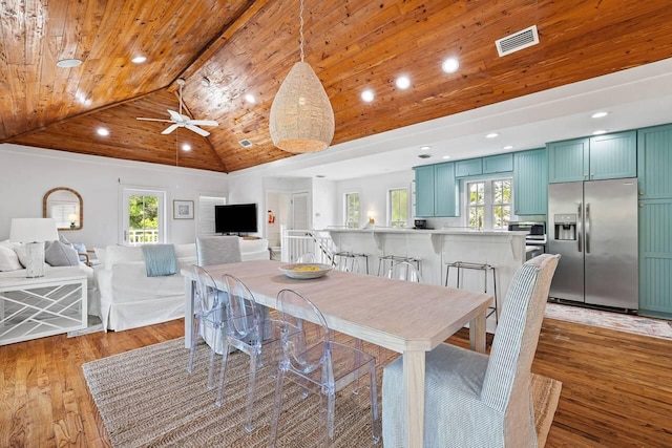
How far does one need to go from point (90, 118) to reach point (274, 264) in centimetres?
504

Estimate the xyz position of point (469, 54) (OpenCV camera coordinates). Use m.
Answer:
(1.35, -1.71, 3.13)

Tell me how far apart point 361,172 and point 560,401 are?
546 centimetres

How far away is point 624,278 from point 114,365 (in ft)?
19.0

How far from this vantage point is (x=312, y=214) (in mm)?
7840

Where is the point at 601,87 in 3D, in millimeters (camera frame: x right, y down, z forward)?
(2578, -1327, 3025)

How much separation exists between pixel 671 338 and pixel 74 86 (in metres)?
7.26

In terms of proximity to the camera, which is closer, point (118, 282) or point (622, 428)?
point (622, 428)

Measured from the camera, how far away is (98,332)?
11.5ft

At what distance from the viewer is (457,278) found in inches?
141

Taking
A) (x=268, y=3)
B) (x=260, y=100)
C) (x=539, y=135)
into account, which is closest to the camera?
(x=268, y=3)

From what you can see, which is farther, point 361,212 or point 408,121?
point 361,212

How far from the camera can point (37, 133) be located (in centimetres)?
540

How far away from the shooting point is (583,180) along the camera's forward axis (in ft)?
14.2

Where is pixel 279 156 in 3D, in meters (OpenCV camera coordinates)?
(-1.20, -1.43, 6.62)

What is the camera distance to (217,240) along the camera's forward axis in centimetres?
334

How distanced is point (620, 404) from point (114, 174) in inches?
322

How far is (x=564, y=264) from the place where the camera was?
4.47 metres

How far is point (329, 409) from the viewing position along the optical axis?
1.55 m

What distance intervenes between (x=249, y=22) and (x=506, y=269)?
404 cm

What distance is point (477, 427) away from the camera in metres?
1.25

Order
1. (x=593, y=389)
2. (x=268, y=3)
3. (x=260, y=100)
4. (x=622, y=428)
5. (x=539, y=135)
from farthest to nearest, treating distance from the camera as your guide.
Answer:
(x=260, y=100) > (x=539, y=135) > (x=268, y=3) > (x=593, y=389) > (x=622, y=428)

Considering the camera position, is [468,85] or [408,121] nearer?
[468,85]
